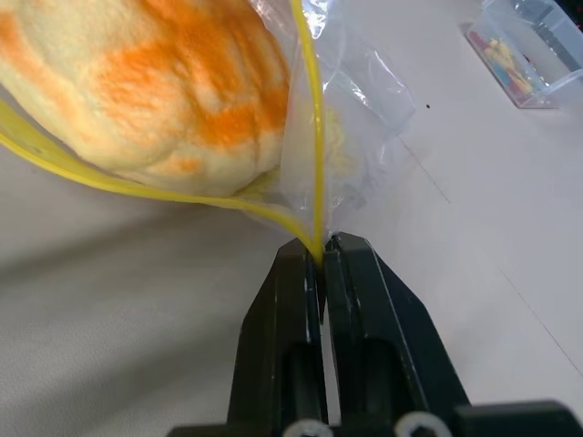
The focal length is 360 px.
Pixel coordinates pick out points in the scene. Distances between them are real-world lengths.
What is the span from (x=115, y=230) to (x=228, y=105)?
0.167 ft

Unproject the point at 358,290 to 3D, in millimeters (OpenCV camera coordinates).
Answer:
(14, 14, 70)

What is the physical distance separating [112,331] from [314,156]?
72mm

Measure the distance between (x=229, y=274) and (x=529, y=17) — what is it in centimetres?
38.3

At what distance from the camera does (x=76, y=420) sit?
84 mm

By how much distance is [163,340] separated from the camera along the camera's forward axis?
0.10 m

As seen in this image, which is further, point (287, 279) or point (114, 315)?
point (114, 315)

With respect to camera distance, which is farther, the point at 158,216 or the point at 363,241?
the point at 158,216

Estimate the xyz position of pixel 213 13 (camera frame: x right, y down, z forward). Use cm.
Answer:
(-2.0, -5.5, 9.6)

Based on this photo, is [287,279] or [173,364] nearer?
[287,279]

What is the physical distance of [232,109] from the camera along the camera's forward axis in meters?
0.10

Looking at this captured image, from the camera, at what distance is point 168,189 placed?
0.10 m

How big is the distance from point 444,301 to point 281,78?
115mm

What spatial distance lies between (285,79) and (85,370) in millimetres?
95

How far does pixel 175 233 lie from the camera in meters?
0.12

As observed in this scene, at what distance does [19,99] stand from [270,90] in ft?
0.20

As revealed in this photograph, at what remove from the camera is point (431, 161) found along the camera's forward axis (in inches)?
7.81

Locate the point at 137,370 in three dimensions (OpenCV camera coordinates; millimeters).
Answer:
(-40, 41, 95)

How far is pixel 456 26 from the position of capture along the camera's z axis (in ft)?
1.03

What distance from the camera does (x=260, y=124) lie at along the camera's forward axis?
4.00 inches

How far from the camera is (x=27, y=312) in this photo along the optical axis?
90 millimetres
